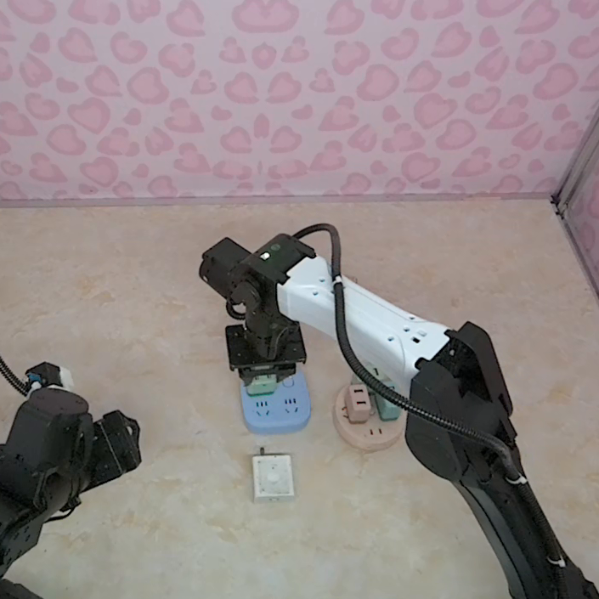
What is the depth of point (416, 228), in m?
1.193
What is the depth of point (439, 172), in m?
1.224
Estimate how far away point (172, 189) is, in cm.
125.3
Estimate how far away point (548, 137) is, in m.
1.161
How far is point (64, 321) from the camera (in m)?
1.076
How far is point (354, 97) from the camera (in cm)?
109.9
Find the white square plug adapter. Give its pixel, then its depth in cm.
(272, 475), 86.2 cm
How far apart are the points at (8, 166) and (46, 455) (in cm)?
75.9
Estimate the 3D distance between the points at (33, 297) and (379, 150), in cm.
67.9
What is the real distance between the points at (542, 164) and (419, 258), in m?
0.320
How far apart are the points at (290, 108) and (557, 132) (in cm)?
49.5
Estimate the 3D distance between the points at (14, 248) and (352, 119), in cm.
66.1
